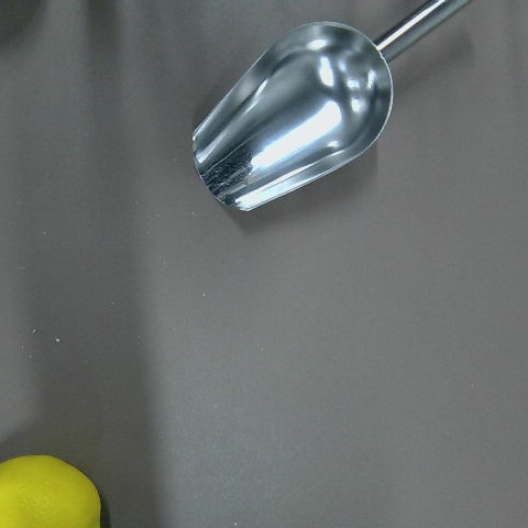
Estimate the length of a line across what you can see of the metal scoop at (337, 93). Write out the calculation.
True span ≈ 9.6 cm
Opposite edges: (290, 33), (375, 141)
Span in pixels = sqrt((375 - 290)^2 + (141 - 33)^2) = 137 px
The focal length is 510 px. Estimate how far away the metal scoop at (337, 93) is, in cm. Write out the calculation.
Depth = focal length * true span / span in pixels = 510 * 9.6 / 137 = 35.7 cm
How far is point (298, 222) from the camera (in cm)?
39.0
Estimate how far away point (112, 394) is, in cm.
39.3
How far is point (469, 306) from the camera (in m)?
0.39
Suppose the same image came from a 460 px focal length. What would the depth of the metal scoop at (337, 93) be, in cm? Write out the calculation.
Depth = focal length * true span / span in pixels = 460 * 9.6 / 137 = 32.2 cm
